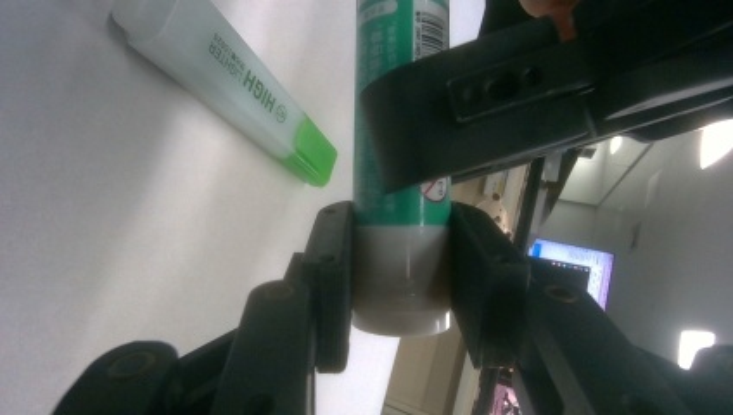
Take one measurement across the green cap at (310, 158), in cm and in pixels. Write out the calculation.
Real size ≈ 2.4 cm
Endpoints: (302, 178), (322, 134)
Apparent size = √((322 - 302)² + (178 - 134)²) = 48 px
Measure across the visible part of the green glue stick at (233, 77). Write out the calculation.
Real size ≈ 2.3 cm
Endpoints: (211, 106), (252, 53)
Apparent size = √((252 - 211)² + (106 - 53)²) = 67 px
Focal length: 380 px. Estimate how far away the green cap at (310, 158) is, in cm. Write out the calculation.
Distance from the camera = focal length · real size / apparent size = 380 · 2.4 / 48 = 19.0 cm
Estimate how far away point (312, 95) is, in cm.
19.4
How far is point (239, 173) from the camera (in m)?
0.15
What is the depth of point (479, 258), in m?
0.07
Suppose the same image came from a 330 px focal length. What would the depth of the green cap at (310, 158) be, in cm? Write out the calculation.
Distance from the camera = focal length · real size / apparent size = 330 · 2.4 / 48 = 16.5 cm
